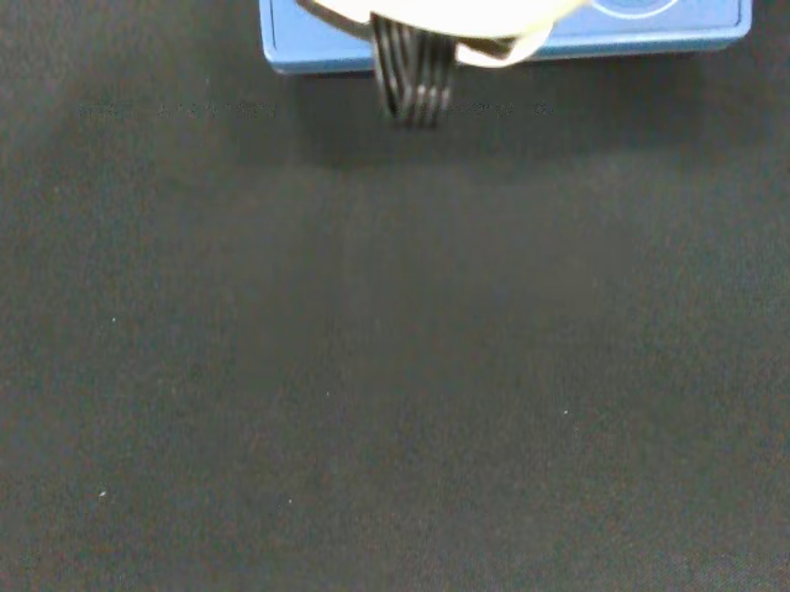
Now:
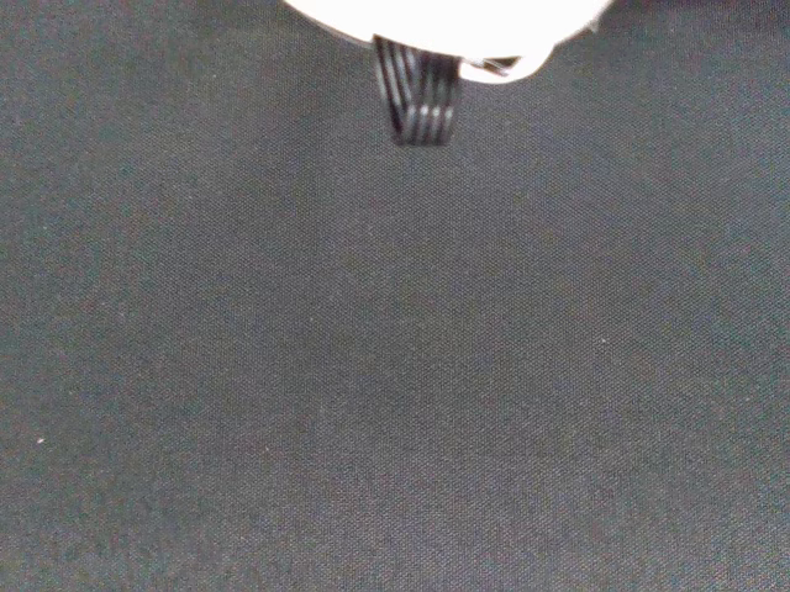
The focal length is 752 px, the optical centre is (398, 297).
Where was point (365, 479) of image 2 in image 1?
[372, 527]
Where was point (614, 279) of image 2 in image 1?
[572, 361]
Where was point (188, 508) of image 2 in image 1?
[224, 552]
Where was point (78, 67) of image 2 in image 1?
[144, 193]
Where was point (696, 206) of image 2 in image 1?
[636, 304]
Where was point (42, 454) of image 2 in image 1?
[104, 507]
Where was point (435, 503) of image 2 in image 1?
[430, 547]
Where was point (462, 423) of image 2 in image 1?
[451, 480]
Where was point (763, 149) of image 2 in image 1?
[687, 260]
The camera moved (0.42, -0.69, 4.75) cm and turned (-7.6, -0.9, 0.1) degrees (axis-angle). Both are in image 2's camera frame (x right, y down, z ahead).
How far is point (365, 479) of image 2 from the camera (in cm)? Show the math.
Match in image 1: (372, 527)
Lens distortion: small
Without the rotation = (372, 527) rotated by (7.6, 0.9, -0.1) degrees = (385, 422)
Parallax in y = 422 - 479 = -57 px
Pixels from centre = 422 - 297 = 125 px
Depth = (focal length * move down - pixels from centre * move ahead) / parallax = (752 * (-0.69) - 125 * 4.75) / (-57) = (-518.88 - 593.75) / (-57) = -1112.63 / (-57) = 19.5 cm
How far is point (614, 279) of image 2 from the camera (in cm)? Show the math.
Match in image 1: (572, 361)
Lens distortion: small
Without the rotation = (572, 361) rotated by (7.6, 0.9, -0.1) degrees = (584, 261)
Parallax in x = 584 - 614 = -30 px
Pixels from centre = 584 - 398 = 186 px
Depth = (focal length * move right - pixels from centre * move ahead) / parallax = (752 * 0.42 - 186 * 4.75) / (-30) = (315.84 - 883.5) / (-30) = -567.66 / (-30) = 18.9 cm
